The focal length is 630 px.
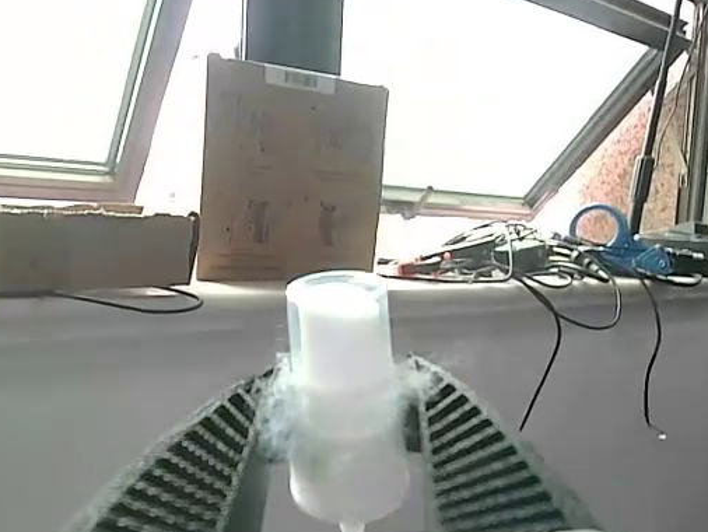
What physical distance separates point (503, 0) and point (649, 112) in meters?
0.435

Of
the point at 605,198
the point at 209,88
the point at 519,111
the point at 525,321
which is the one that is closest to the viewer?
the point at 209,88

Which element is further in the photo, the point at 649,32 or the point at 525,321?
the point at 649,32

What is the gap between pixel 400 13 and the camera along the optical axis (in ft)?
3.532

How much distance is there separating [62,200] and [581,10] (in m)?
0.956

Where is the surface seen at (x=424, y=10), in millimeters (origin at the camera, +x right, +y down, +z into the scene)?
(119, -432, 1095)

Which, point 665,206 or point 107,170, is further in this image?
point 665,206

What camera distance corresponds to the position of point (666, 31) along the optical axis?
1.289 metres

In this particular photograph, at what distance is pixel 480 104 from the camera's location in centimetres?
129.7

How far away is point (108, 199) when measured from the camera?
99.3 centimetres

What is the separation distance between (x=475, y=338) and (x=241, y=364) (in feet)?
0.944

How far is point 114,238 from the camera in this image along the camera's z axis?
0.455 m

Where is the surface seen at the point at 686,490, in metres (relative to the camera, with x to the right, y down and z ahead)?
(0.522, 0.354, 1.018)

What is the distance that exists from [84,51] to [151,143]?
0.161 m

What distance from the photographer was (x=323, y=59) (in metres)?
0.738

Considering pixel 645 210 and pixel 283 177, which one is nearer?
pixel 283 177

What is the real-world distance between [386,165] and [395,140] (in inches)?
2.20

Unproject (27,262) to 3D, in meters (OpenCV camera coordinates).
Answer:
(-0.228, -0.003, 0.432)

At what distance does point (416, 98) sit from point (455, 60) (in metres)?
0.096

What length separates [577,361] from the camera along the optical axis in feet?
2.693

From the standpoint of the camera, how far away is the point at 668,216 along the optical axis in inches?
53.51

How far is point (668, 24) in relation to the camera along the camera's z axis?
1.286 metres

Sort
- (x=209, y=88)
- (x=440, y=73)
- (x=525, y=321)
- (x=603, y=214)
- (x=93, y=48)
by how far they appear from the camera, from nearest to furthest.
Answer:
(x=209, y=88), (x=525, y=321), (x=93, y=48), (x=603, y=214), (x=440, y=73)
